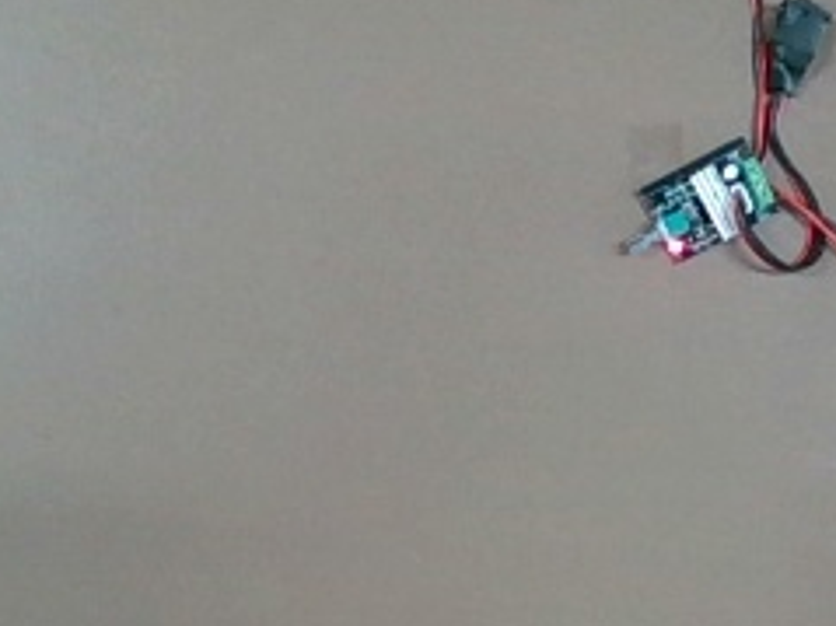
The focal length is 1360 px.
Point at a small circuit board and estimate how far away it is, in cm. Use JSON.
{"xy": [697, 208], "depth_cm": 56.4}
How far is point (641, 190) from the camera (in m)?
0.571
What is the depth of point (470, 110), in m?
0.566
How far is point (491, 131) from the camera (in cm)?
56.8
